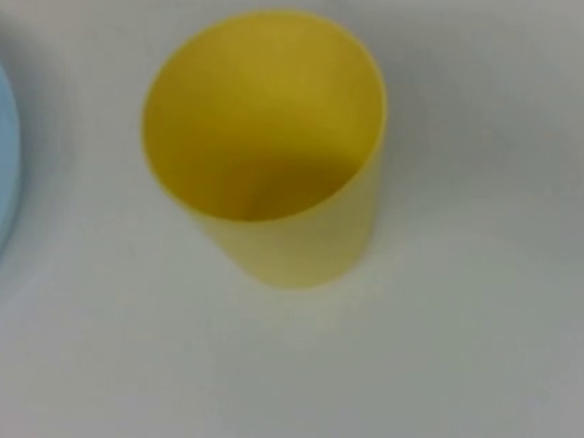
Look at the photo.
[request] What's the actual width across the cup (inches)?
[reply] 3.0
[request] In this picture, how far from the camera is the cup (inches)?
[reply] 13.0
